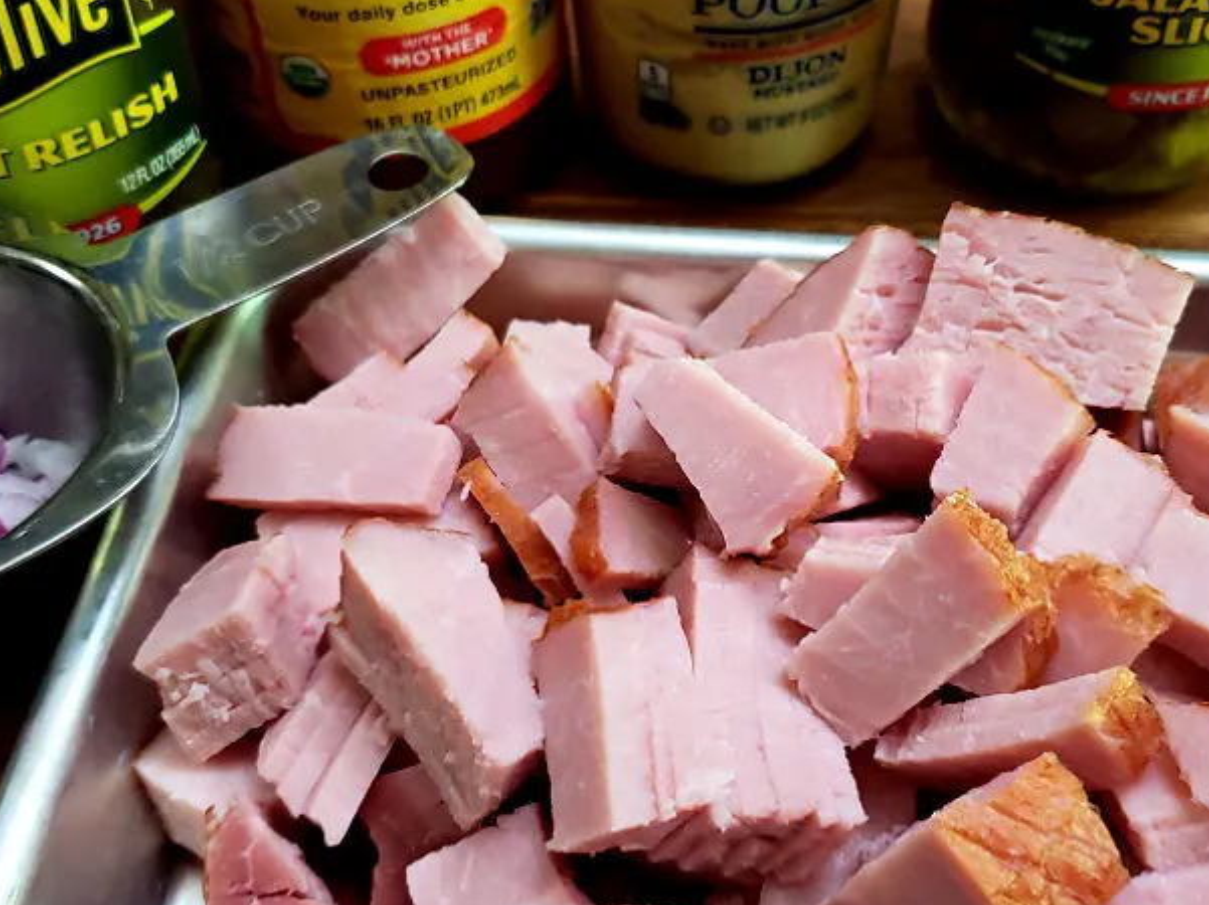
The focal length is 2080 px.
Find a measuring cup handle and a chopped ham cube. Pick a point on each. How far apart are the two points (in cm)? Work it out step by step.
Measuring cup handle: pixel (276, 226), depth ≈ 33.8 cm
Chopped ham cube: pixel (978, 887), depth ≈ 27.0 cm
Difference across the image ≈ 14.1 cm
Depth difference = 33.8 − 27.0 = 6.8 cm
Straight-line distance = √(difference across the image² + depth difference²) = √(14.1² + 6.8²) = 15.7 cm
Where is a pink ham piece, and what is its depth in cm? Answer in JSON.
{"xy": [1053, 302], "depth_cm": 33.8}
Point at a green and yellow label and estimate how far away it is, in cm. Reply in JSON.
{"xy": [5, 87], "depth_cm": 32.2}
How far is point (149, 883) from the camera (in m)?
0.313
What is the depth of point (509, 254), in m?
0.357
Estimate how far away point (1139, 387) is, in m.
0.335
